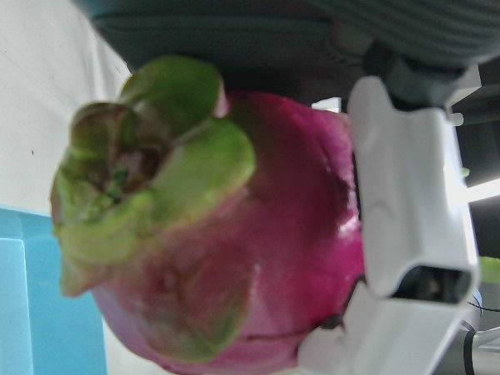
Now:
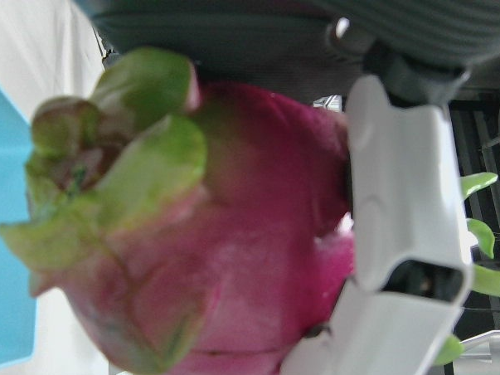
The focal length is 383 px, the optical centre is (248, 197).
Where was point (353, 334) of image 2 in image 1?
moved
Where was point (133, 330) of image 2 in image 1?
moved
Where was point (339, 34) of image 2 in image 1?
moved
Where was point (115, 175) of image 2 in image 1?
moved
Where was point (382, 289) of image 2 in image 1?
moved
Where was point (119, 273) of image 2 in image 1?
moved
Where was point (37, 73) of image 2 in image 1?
hidden
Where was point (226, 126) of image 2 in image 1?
moved
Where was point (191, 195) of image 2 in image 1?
moved
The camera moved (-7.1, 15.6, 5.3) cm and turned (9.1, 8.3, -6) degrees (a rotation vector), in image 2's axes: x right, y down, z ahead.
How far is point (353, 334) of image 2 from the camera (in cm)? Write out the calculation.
In image 1: it moved, so can't triangulate
Estimated depth: about 8.0 cm
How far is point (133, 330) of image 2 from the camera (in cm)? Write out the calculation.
In image 1: it moved, so can't triangulate
Estimated depth: about 8.6 cm
